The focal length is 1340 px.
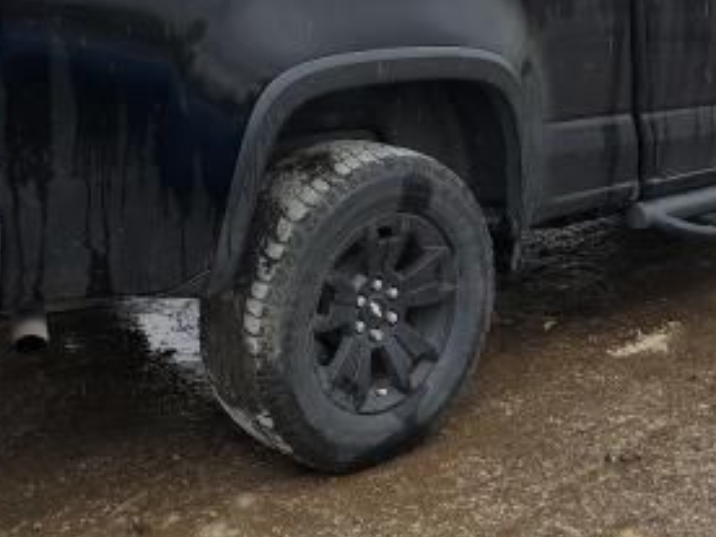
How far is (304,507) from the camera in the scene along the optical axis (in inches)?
128

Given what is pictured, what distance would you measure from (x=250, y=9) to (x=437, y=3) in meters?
0.58

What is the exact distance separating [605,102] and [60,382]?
182cm

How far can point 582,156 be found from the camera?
3836mm

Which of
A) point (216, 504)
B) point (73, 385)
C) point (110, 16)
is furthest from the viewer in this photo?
point (73, 385)

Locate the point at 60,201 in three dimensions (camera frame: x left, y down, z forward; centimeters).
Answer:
(62, -14, 278)

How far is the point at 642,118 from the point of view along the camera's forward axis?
397 cm

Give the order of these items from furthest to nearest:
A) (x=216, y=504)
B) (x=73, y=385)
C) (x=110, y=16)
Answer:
(x=73, y=385), (x=216, y=504), (x=110, y=16)

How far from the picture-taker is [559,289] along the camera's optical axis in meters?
4.94

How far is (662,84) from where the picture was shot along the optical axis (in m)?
3.99

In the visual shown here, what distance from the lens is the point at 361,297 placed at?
10.9 ft

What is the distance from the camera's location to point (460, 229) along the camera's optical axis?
11.3 feet

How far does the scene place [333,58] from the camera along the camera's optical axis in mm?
3073

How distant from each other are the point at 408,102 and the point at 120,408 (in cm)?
121

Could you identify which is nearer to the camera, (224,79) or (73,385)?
(224,79)

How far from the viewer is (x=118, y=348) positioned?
170 inches

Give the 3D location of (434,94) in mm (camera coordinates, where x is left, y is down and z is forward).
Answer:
(-205, -465, 3546)

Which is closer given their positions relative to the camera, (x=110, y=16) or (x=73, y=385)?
(x=110, y=16)

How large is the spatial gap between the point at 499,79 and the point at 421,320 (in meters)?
0.66

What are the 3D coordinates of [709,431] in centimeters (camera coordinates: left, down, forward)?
(-95, 44, 366)

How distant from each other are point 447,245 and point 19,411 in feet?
4.41

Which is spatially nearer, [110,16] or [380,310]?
[110,16]

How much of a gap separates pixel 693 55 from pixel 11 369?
2312 millimetres
